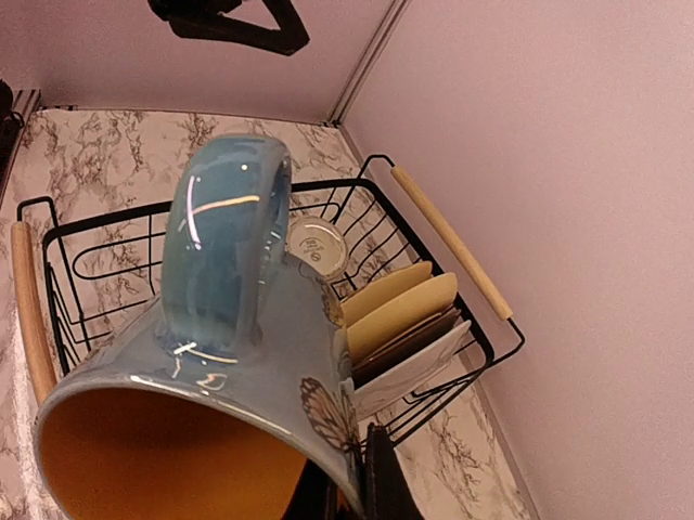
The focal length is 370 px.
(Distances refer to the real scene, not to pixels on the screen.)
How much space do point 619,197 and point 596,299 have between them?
142 mm

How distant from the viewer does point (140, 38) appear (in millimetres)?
583

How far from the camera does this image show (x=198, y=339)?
2.65 inches

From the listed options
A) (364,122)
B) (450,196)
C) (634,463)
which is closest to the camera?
(634,463)

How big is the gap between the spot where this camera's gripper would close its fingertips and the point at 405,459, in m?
0.43

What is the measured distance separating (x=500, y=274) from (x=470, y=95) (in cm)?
31.4

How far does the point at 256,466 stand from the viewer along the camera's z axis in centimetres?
11.4

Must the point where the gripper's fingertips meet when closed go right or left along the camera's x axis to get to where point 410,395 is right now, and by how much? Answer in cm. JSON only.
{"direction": "right", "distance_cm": 10.4}

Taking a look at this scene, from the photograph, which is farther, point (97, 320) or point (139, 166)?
point (139, 166)

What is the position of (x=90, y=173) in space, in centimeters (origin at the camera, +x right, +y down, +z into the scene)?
(-40.4, -13.6, 50.6)

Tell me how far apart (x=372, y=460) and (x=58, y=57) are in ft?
2.79

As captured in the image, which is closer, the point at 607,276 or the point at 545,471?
the point at 607,276

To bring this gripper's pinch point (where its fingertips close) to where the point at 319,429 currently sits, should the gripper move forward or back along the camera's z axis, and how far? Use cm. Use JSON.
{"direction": "back", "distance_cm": 2.7}

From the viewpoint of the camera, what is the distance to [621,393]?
389 mm

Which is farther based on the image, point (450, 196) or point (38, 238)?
point (450, 196)

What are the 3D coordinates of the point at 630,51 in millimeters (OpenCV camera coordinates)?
(390, -276, 339)

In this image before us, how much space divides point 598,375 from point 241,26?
0.57 meters

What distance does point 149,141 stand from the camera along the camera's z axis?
23.68 inches

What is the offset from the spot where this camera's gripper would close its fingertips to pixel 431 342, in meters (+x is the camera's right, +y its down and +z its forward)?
(0.081, 0.026, 0.232)

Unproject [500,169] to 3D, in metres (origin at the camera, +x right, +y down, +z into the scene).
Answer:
(0.261, -0.142, 0.555)

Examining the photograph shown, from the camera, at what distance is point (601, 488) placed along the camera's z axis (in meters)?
0.39

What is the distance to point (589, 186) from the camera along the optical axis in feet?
1.41

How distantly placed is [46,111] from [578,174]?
0.93 metres

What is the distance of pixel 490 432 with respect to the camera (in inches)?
21.20

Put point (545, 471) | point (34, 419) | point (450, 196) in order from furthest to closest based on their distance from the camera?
point (450, 196)
point (545, 471)
point (34, 419)

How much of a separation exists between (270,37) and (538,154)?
0.47 meters

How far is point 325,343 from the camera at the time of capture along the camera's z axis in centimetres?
10.0
